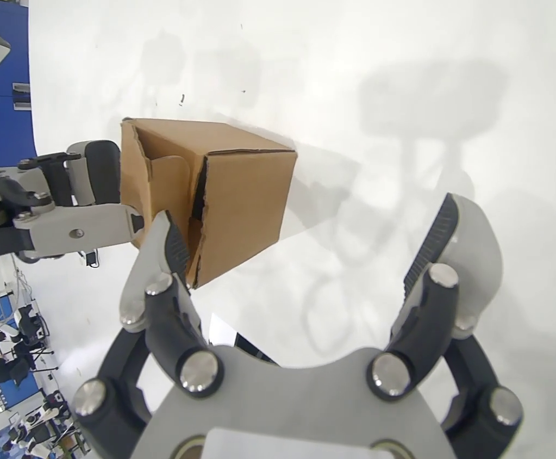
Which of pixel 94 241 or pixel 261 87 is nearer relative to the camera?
pixel 94 241

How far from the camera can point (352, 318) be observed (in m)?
0.199

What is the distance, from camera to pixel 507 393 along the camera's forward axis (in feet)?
0.212

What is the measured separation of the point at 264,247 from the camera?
7.98 inches

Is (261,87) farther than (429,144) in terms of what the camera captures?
Yes

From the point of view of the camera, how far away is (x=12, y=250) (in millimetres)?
126

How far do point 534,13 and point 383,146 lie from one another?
0.296 feet

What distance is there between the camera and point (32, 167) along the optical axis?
171 millimetres

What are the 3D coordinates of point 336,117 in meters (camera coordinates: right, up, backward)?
(0.039, 0.073, -0.160)

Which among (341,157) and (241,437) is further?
(341,157)

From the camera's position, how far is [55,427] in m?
4.725

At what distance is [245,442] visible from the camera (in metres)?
0.053

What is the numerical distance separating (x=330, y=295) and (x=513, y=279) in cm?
11.2

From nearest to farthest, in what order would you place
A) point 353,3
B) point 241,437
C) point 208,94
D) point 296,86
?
point 241,437
point 353,3
point 296,86
point 208,94

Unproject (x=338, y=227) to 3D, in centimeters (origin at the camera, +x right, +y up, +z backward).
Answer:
(4.5, 0.2, -18.3)

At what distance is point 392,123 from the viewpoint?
143 mm

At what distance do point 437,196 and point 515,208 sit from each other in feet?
0.119

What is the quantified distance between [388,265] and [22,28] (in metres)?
1.305

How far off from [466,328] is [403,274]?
0.097 m

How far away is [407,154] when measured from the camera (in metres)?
0.144

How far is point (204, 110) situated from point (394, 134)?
16.4 centimetres

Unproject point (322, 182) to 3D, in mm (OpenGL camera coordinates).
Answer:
(33, 33, -179)

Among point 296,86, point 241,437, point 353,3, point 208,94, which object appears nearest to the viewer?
point 241,437
